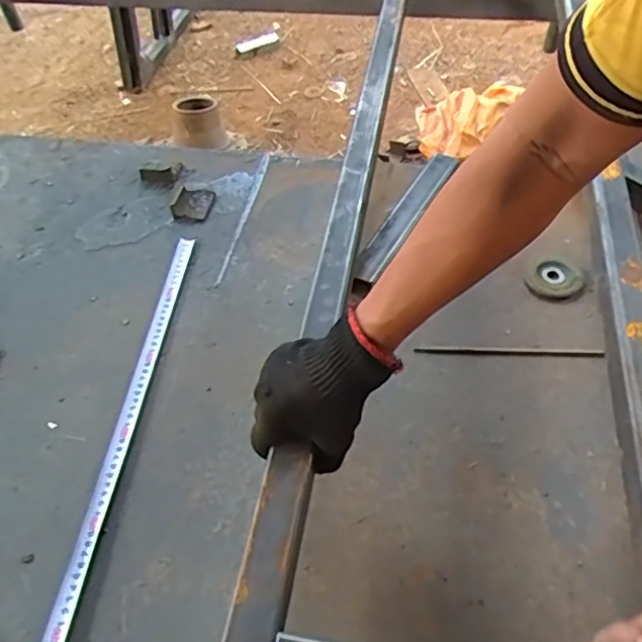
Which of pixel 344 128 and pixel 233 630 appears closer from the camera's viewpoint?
pixel 233 630

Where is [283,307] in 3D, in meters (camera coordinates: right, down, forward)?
(-0.047, -0.017, 0.730)

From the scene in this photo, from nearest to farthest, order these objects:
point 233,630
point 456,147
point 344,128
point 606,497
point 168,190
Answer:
point 233,630 → point 606,497 → point 168,190 → point 456,147 → point 344,128

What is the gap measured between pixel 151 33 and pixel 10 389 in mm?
1981

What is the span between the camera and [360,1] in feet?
4.414

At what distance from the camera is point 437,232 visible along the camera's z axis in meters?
0.443

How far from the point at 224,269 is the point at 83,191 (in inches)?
10.37

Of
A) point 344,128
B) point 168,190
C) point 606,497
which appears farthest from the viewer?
point 344,128

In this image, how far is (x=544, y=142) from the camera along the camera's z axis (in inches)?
14.89

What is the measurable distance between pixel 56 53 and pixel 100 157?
1.616 m

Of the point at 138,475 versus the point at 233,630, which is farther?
the point at 138,475

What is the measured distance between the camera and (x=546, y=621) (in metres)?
0.503

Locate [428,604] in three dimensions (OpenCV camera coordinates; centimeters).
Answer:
(9.6, 25.3, 52.1)

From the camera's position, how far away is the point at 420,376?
65.9cm

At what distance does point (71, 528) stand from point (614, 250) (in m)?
0.635

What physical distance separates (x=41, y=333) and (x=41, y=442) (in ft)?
0.477

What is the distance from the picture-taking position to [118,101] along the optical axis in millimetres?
2126

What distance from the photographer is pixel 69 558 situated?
0.548 m

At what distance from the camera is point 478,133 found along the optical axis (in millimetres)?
1811

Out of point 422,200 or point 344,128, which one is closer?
point 422,200

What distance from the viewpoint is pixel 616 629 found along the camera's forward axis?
288mm

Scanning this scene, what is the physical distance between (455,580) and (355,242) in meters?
0.364

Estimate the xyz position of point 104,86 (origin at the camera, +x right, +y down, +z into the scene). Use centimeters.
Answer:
(-80.6, -87.4, 217.0)
